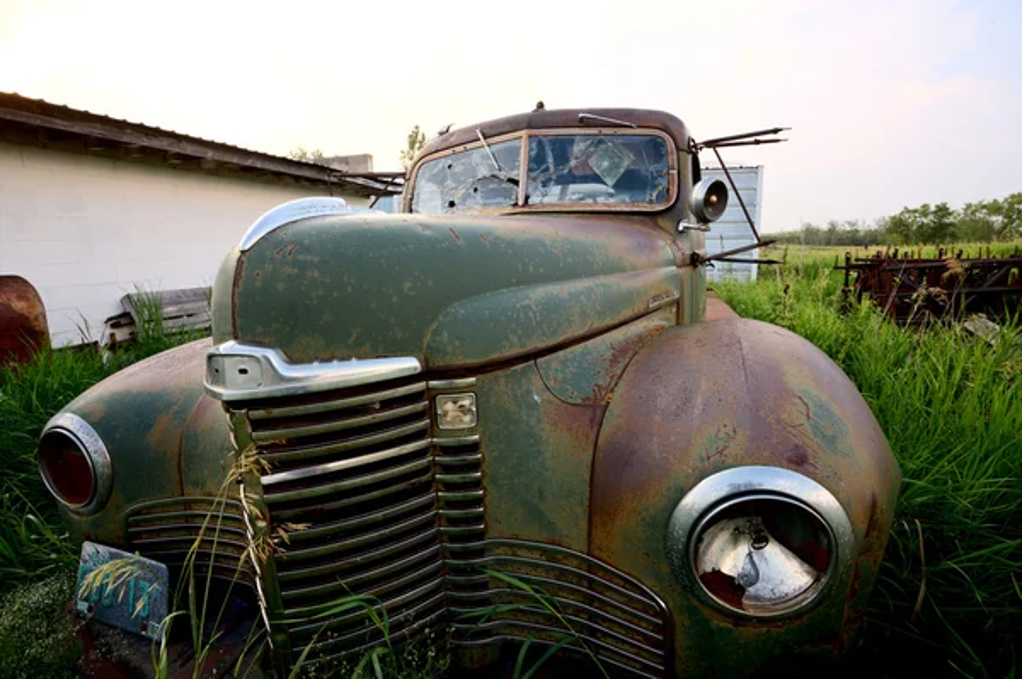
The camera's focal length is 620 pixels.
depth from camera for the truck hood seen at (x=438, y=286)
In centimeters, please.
Close to 130.5 cm.
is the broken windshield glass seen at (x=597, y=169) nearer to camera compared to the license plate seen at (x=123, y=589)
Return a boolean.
False
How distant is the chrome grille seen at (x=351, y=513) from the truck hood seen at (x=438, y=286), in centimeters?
49.3 cm
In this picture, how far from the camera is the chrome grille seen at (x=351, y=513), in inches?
Looks like 49.6 in.
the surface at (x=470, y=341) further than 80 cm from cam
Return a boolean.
True
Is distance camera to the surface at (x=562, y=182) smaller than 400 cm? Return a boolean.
True
